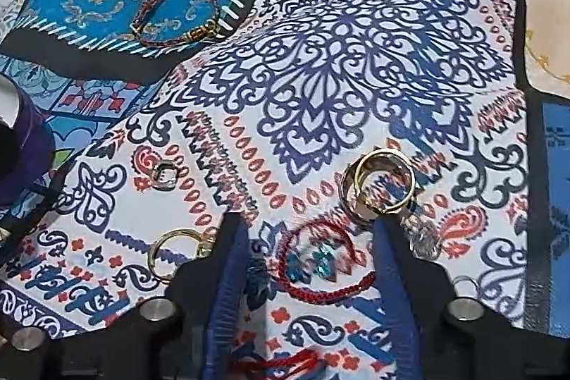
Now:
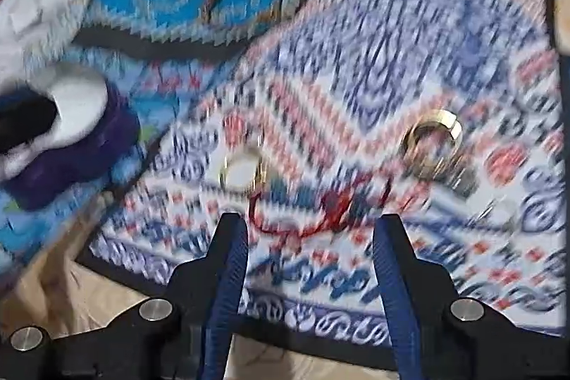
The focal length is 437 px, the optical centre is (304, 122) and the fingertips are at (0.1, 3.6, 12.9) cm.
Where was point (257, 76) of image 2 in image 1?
[175, 105]
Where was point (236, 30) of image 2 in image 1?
[167, 45]
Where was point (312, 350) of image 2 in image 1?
out of view
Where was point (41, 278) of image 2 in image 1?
out of view
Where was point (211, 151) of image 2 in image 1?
[117, 192]
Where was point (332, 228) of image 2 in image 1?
[249, 301]
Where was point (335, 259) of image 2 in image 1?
[250, 339]
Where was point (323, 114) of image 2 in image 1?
[246, 158]
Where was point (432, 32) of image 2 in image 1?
[382, 63]
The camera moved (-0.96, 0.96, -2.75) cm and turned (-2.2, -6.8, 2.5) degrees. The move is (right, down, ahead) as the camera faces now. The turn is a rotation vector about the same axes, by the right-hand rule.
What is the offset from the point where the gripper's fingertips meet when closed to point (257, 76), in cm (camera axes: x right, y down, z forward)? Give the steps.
Same point in image 1: (175, 105)
Lens distortion: too large to triangulate
Depth by eye ≈ 19.7 cm
Right of the camera = (x − centre x) × depth ÷ focal length = (257 − 304) × 19.7 ÷ 437 = -2.1 cm
Down from the camera = (y − centre y) × depth ÷ focal length = (76 − 122) × 19.7 ÷ 437 = -2.1 cm
Offset = (right, down, depth) − fingertips = (-2.1, -2.1, 19.7) − (0.1, 3.6, 12.9) = (-2.2, -5.7, 6.8) cm
Would closing now pinch that exact spot? no
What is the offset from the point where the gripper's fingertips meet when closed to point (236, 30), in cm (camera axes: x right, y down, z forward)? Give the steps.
Same point in image 1: (167, 45)
Lens distortion: too large to triangulate
Depth by eye ≈ 29.6 cm
Right of the camera ≈ -4.7 cm
Down from the camera ≈ -6.4 cm
Offset = (right, down, depth) − fingertips = (-4.7, -6.4, 29.6) − (0.1, 3.6, 12.9) = (-4.8, -10.0, 16.7) cm
Would closing now pinch that exact spot? no
